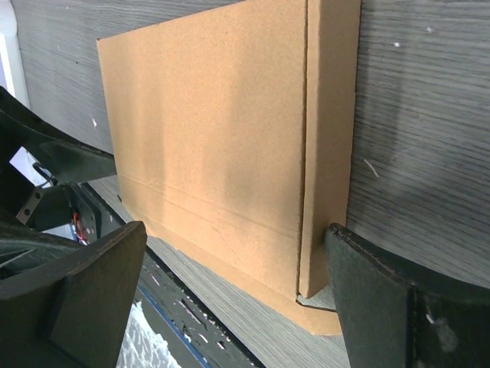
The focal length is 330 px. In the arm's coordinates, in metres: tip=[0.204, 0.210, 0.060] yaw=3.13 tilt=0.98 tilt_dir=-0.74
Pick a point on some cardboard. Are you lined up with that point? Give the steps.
Cardboard: at (230, 78)
Where the gripper would land if lowered straight down: (260, 218)
Error right in the image ≈ -0.020 m
Error up in the image ≈ 0.065 m
Image right, in the arm's axes = (cos(yaw), sin(yaw)) = (cos(3.13), sin(3.13)) = (-1.000, 0.012)
Image up, in the arm's axes = (-sin(yaw), cos(yaw)) = (-0.012, -1.000)
Move = error right × image right + error up × image up = -0.020 × (-1.000, 0.012) + 0.065 × (-0.012, -1.000) = (0.019, -0.065) m
Target = tip + move = (0.204, 0.210) + (0.019, -0.065) = (0.223, 0.145) m
Length of the move = √(0.019² + (-0.065)²) = 0.068 m
Lined up (within 0.02 m)? 0.068 ≥ 0.02, so no
